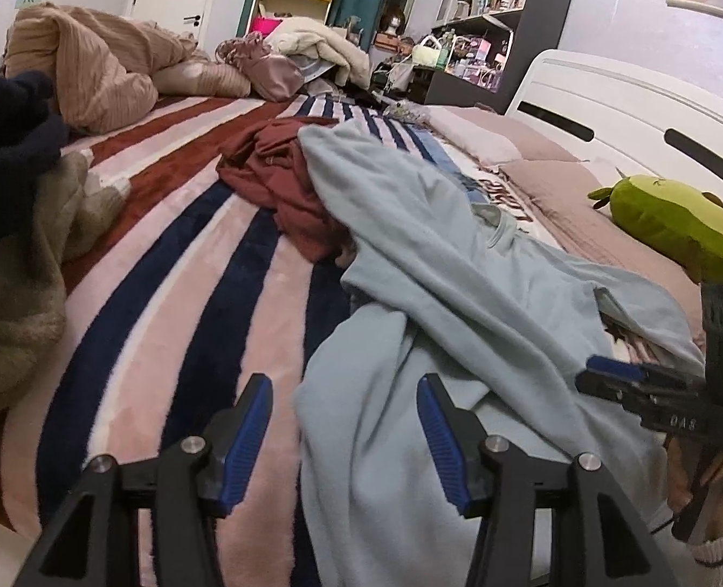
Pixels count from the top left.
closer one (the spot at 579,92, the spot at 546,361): the spot at 546,361
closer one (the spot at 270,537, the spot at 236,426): the spot at 236,426
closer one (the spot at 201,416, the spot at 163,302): the spot at 201,416
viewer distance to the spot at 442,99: 134.1 cm
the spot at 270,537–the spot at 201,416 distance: 6.9 cm
